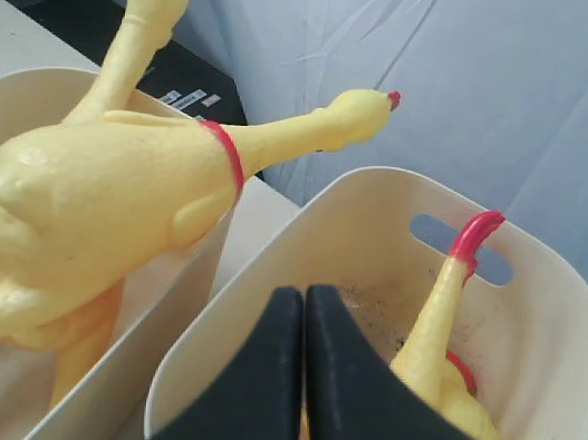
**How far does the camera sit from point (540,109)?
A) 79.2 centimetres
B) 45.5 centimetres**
B

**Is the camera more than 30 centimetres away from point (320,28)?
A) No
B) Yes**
B

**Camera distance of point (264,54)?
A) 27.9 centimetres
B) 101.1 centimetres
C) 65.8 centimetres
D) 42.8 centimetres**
C

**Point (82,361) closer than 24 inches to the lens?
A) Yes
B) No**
A

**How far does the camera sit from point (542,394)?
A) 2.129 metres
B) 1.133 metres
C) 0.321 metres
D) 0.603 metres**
C

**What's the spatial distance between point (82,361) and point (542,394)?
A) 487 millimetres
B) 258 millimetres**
B

